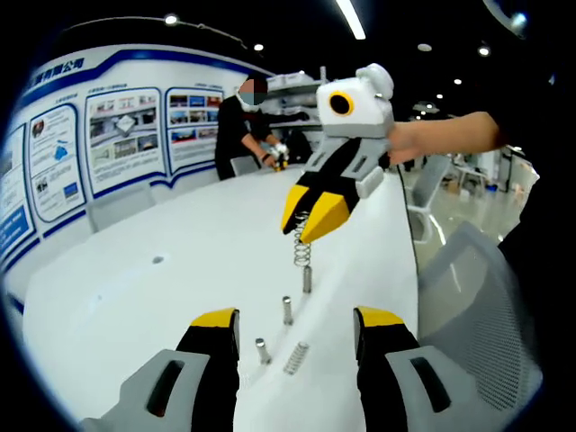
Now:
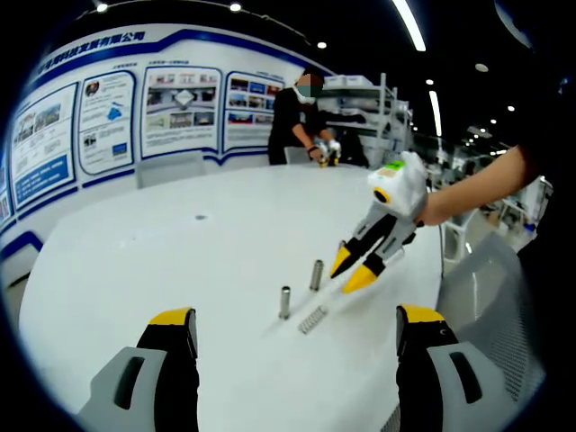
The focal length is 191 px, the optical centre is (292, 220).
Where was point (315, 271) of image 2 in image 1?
[285, 307]
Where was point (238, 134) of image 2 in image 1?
[183, 153]
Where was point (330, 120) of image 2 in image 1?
[273, 122]
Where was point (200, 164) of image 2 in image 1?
[148, 193]
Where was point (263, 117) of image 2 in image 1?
[206, 130]
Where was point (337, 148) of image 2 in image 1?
[283, 150]
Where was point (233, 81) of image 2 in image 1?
[172, 98]
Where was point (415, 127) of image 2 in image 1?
hidden
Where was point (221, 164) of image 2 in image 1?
[171, 186]
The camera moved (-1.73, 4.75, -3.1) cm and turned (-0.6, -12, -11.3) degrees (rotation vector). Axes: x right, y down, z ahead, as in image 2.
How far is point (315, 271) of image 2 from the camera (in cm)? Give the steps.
Match in image 1: (285, 307)
Lens distortion: too large to triangulate
Estimated depth ≈ 28.5 cm
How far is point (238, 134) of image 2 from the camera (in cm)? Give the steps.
Match in image 1: (183, 153)
Lens distortion: too large to triangulate
Estimated depth ≈ 223.3 cm
